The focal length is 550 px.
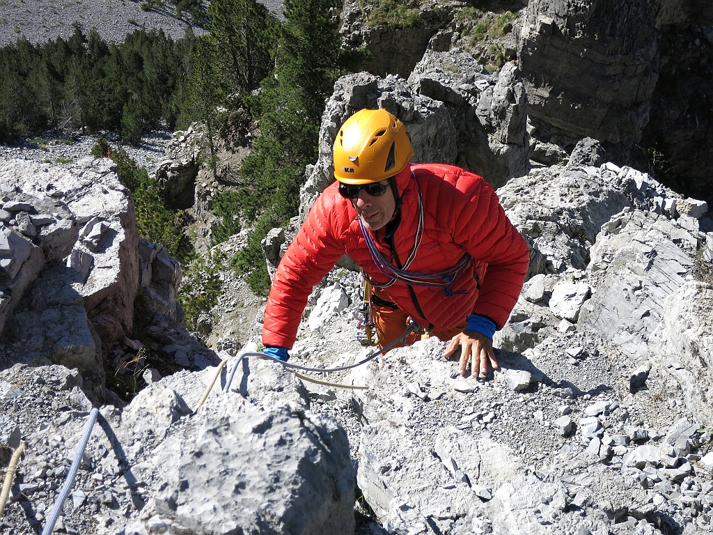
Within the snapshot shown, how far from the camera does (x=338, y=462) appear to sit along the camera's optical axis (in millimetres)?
2488

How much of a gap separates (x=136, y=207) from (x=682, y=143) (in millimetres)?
30995

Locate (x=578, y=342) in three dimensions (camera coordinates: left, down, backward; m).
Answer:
(-1.98, 0.67, -4.89)

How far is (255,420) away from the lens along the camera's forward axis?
94.9 inches

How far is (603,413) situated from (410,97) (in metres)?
12.4

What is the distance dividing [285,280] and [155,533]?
2.54m

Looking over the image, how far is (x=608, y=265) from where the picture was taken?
5.89 metres

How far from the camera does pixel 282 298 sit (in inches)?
175

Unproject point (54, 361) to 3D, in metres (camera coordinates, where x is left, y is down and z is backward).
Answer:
(2.89, 0.90, -5.27)

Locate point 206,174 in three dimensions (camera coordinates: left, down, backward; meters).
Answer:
(9.39, -5.82, -34.38)

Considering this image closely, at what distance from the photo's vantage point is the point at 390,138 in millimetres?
3977

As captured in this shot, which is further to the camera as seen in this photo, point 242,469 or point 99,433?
point 99,433

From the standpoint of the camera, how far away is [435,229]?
4.35 meters

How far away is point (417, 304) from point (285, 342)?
1259mm

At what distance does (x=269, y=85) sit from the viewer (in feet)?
95.7

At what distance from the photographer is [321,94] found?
25266 millimetres

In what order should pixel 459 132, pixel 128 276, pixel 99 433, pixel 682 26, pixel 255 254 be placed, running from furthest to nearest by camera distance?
pixel 682 26, pixel 255 254, pixel 459 132, pixel 128 276, pixel 99 433

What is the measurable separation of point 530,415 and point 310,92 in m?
23.3

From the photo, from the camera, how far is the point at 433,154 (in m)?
15.8

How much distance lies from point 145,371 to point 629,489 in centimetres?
497

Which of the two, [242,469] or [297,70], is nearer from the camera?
[242,469]

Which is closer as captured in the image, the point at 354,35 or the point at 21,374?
the point at 21,374

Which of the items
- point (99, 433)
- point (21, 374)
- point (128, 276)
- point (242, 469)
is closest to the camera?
point (242, 469)
